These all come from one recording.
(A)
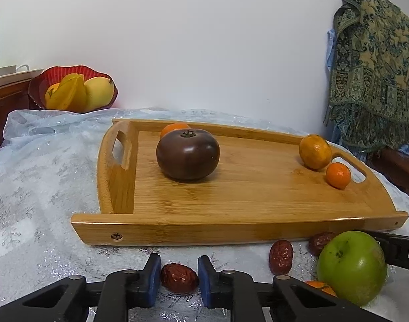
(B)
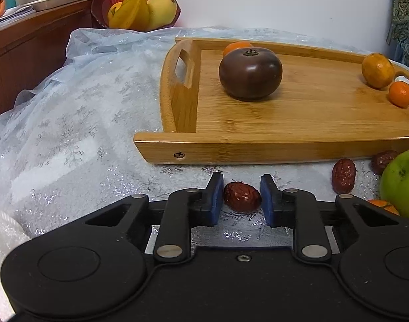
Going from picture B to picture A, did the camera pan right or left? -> right
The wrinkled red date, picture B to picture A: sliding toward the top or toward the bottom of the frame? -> toward the bottom
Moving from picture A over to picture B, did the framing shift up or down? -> down
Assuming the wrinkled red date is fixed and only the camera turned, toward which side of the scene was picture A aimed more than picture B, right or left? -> right
